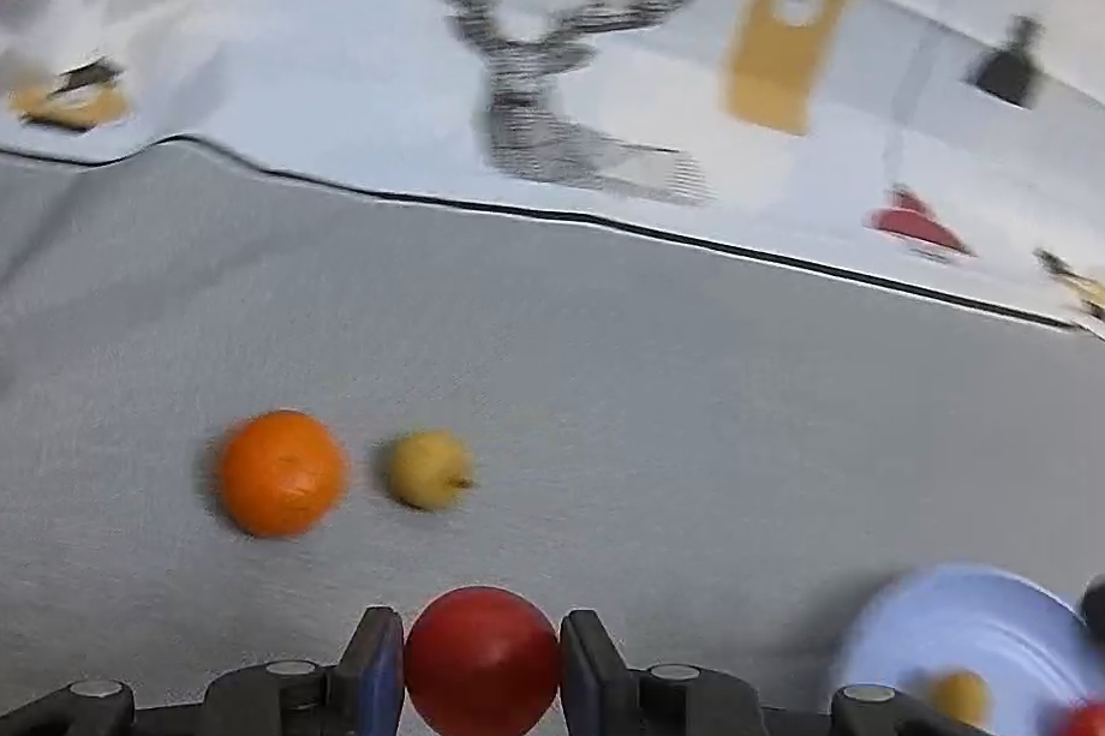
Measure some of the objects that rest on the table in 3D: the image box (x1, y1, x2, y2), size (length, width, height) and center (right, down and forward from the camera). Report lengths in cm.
orange fruit: [217, 409, 346, 537], [3.5, 3.4, 2.8], [-8.4, 3.5, 26.3] cm
yellow-green fruit: [387, 430, 473, 510], [2.5, 2.1, 1.8], [-4.1, 3.6, 29.0] cm

